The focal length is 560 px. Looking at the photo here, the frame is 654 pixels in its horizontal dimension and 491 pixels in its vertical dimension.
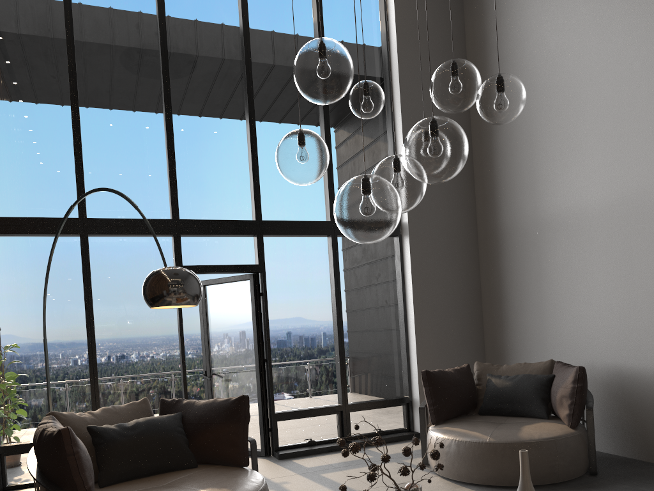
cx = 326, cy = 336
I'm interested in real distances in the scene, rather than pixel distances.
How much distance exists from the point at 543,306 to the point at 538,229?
0.81 metres

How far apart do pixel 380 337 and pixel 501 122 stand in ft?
14.7

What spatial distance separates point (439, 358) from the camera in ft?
21.4

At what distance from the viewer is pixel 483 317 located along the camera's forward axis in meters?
6.76

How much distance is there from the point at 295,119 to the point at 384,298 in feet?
7.34

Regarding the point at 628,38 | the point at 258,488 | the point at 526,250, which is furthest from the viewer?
the point at 526,250

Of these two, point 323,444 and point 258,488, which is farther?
point 323,444

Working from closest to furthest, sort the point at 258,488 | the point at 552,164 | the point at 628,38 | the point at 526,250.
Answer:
the point at 258,488
the point at 628,38
the point at 552,164
the point at 526,250

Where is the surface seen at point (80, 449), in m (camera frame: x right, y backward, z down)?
(-1.34, -3.05, 0.62)

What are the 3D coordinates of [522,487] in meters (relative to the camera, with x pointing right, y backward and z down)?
(0.82, -2.34, 0.63)

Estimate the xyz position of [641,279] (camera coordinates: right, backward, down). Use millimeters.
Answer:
(2681, -4764, -484)

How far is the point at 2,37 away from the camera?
16.8 ft

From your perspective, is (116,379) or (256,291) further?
(256,291)

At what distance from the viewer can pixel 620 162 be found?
4.88 m

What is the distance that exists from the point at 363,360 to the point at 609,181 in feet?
10.0

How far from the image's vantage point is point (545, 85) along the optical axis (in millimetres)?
5610

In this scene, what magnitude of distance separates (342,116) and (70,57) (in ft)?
9.27

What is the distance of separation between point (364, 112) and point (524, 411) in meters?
3.38

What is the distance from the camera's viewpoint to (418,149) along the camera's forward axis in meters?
1.97

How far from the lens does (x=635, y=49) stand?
15.3 ft

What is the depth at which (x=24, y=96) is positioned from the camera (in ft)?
17.0

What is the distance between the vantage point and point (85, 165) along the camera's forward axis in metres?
5.38

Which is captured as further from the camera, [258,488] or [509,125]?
[509,125]
